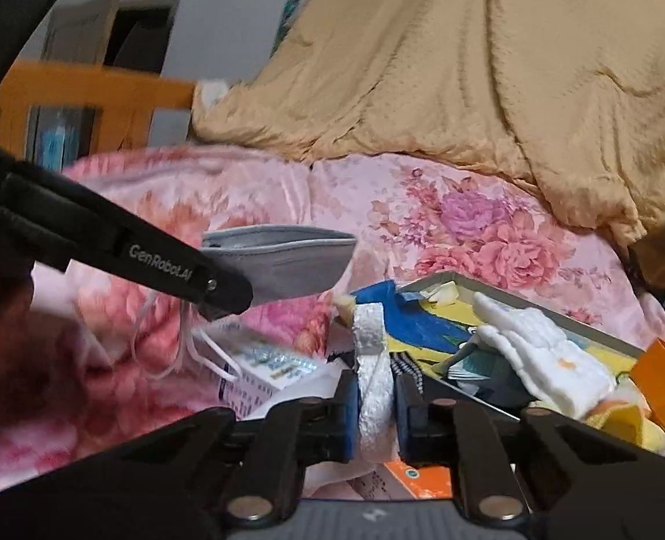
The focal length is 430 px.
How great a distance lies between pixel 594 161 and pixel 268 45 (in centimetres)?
107.0

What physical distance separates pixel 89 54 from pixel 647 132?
1.733 meters

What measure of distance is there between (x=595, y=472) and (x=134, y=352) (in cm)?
26.3

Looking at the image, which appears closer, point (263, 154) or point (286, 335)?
point (286, 335)

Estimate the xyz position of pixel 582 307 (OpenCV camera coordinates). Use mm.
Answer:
(356, 53, 538)

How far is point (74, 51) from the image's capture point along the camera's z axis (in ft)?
4.283

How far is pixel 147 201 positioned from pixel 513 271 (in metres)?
0.525

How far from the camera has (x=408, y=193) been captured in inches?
28.73

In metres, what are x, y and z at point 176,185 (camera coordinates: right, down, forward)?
(-0.156, -0.084, 0.403)

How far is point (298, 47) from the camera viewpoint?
3.550 feet

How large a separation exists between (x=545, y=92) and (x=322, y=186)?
608 millimetres

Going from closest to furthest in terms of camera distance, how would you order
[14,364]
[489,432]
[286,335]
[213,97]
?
[489,432], [14,364], [286,335], [213,97]

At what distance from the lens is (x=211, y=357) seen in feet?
0.847

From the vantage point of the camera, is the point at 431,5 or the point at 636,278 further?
the point at 431,5

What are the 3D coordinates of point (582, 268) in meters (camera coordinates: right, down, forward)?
(0.413, -0.005, 0.628)

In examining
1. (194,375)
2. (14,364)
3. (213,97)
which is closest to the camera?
(14,364)

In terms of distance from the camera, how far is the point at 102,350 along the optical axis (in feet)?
0.753

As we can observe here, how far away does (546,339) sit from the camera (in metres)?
0.281

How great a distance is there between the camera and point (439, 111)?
33.37 inches

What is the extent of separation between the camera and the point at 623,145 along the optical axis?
796 mm

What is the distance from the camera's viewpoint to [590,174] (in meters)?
0.724

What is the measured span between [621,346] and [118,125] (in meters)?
0.773

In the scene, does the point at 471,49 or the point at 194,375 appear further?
the point at 471,49
